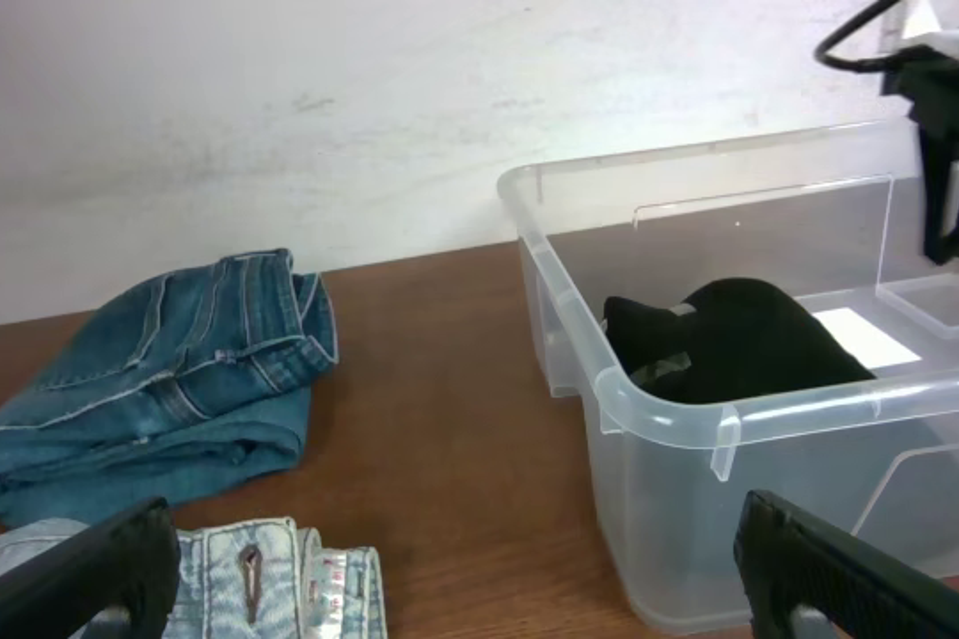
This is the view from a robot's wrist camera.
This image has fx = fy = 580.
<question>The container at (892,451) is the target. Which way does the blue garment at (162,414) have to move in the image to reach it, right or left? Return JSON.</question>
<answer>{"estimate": "right"}</answer>
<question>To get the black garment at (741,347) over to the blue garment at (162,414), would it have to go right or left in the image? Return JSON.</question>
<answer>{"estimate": "left"}</answer>
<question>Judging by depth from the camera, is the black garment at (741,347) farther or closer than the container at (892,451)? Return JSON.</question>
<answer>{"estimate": "farther"}</answer>
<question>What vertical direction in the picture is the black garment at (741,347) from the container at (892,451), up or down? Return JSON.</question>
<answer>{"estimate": "up"}</answer>
